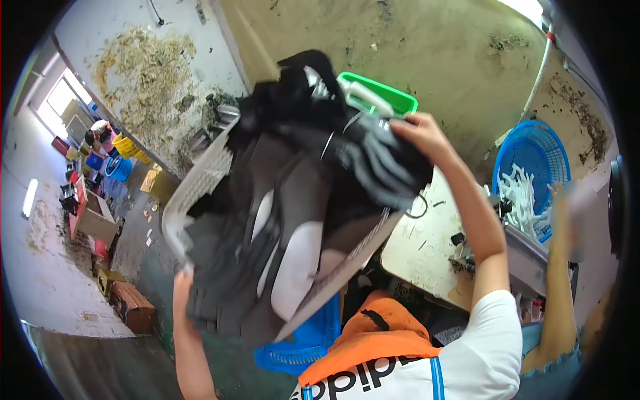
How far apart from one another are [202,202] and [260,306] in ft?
0.881

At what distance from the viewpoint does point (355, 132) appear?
32.5 centimetres

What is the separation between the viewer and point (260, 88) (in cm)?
34.8

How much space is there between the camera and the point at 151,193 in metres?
1.812

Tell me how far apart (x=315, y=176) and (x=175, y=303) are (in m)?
0.343

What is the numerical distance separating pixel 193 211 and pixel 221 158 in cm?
13.9

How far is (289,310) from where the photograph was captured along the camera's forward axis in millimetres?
306

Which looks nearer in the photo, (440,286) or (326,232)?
(326,232)

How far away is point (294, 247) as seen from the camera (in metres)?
0.308

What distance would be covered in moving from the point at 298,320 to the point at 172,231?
0.311m

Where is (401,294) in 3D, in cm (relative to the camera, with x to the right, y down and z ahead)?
(61.0, 59.6, 119.3)

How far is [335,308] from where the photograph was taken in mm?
892

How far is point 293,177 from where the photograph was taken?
1.035 feet

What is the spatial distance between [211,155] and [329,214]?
0.262 metres

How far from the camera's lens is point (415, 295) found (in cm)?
112.5

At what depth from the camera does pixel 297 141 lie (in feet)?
1.055

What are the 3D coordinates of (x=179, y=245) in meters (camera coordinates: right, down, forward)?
(-0.270, 0.078, 0.349)

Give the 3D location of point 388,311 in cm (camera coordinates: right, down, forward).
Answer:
(23.3, 31.9, 53.1)

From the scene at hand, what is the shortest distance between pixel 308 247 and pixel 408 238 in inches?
19.93
